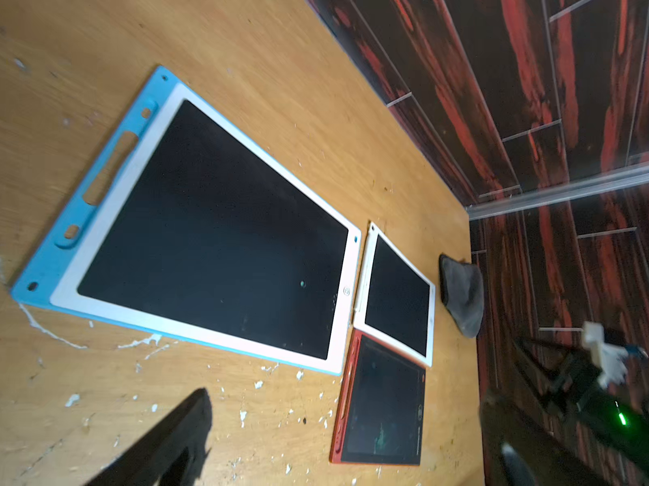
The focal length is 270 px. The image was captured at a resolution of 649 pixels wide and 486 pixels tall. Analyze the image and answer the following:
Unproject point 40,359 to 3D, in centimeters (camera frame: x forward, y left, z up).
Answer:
(16.8, 16.5, -6.3)

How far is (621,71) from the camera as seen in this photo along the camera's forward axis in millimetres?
458

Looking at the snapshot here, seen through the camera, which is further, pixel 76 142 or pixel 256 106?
pixel 256 106

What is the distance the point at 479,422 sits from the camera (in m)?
0.075

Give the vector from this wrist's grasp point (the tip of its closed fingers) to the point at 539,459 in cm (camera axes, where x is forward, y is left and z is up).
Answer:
(-3.8, -4.1, 0.7)

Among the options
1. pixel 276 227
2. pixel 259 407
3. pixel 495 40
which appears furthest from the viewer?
pixel 495 40

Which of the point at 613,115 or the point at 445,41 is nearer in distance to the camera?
the point at 445,41

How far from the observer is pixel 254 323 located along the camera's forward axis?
265 mm

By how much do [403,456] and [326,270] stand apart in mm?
299

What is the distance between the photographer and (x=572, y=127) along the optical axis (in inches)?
22.80

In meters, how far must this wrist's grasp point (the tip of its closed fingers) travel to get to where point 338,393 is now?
0.270

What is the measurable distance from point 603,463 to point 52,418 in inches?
35.87

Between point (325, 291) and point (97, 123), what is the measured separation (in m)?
0.253

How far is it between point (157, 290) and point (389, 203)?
0.402m

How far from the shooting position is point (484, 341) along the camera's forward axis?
75.3 cm

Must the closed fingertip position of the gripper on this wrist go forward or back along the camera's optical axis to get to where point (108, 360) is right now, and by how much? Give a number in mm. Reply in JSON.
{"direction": "forward", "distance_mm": 94}

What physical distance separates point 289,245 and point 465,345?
601 mm

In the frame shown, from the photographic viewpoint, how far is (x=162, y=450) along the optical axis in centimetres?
7.2

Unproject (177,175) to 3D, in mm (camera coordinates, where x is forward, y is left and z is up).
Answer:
(237, 122, 53)

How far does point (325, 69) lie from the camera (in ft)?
1.384

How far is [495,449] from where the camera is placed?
0.222 feet

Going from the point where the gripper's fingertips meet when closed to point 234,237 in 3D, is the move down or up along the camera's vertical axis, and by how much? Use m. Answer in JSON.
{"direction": "up", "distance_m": 0.056}

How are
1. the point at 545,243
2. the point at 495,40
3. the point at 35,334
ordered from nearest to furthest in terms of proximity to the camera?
the point at 35,334
the point at 495,40
the point at 545,243

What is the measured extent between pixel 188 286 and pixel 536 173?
0.888 metres

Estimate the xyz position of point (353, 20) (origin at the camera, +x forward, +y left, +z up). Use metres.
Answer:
(0.434, -0.047, 0.332)

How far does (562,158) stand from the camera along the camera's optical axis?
2.189 feet

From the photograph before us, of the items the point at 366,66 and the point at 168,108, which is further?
the point at 366,66
